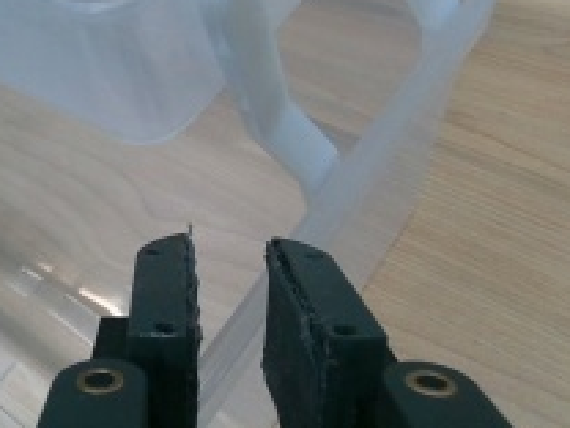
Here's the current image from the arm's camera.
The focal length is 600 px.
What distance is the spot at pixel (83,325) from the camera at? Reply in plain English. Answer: The depth at the spot at pixel (83,325) is 8.6 inches.
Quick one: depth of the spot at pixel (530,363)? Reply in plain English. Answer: The spot at pixel (530,363) lies at roughly 8.2 inches from the camera.
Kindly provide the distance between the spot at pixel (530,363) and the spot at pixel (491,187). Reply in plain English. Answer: Going straight from the spot at pixel (530,363) to the spot at pixel (491,187) covers 2.9 inches.
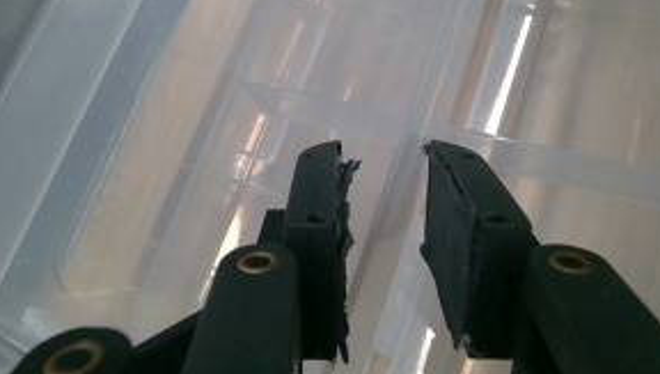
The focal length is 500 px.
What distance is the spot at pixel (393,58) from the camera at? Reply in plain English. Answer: The depth at the spot at pixel (393,58) is 12.4 inches.
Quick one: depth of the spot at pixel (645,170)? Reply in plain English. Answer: The spot at pixel (645,170) lies at roughly 10.0 inches from the camera.
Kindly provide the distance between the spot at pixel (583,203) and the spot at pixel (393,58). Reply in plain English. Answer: Going straight from the spot at pixel (583,203) to the spot at pixel (393,58) covers 5.5 inches.
